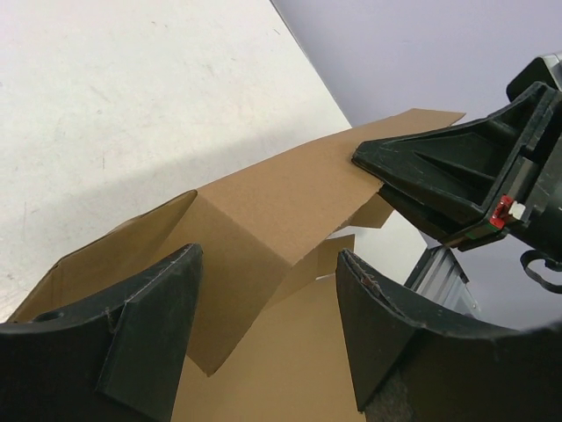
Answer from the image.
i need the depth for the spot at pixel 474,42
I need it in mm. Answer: 531
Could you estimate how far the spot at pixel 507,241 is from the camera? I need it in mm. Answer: 637
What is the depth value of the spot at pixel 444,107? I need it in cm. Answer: 59.6
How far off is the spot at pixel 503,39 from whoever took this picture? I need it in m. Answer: 0.508
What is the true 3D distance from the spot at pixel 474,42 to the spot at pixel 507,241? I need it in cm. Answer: 35.5
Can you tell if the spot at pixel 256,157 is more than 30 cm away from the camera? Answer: yep
